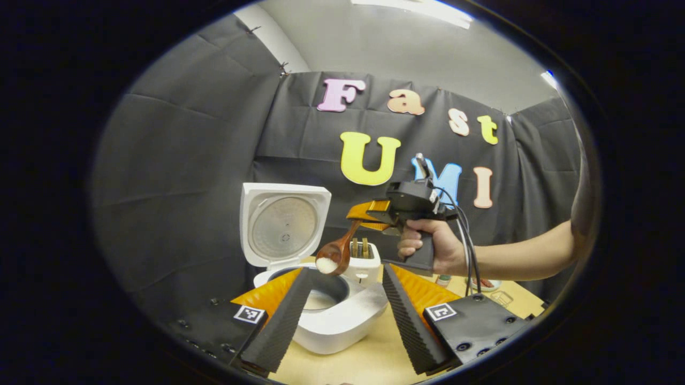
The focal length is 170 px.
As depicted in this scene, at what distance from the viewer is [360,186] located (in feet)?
3.21

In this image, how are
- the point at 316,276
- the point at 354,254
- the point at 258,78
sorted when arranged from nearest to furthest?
the point at 316,276, the point at 354,254, the point at 258,78

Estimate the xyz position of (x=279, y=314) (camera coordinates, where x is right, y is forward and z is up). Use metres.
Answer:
(-0.036, 0.070, -0.076)

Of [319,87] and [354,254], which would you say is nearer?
[354,254]

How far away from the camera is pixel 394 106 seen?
3.203 ft

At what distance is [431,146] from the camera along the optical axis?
96.1cm

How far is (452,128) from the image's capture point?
94.0 cm

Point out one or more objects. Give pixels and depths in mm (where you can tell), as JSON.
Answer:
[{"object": "toaster", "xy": [363, 262], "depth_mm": 573}, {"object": "wooden spoon", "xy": [334, 256]}, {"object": "white rice cooker", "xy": [342, 315]}]

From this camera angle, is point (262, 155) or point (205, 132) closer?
point (205, 132)

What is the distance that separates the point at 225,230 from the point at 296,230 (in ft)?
1.91

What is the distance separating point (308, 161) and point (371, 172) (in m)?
0.37

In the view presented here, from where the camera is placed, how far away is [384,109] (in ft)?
3.19

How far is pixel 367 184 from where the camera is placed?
3.195 feet

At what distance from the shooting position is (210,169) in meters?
0.64

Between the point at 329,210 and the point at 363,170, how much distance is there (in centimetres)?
32.7

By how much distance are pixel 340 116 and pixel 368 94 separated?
0.966 ft

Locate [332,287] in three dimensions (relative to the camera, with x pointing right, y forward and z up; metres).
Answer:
(-0.035, 0.471, -0.327)

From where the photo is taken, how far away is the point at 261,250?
0.42 metres
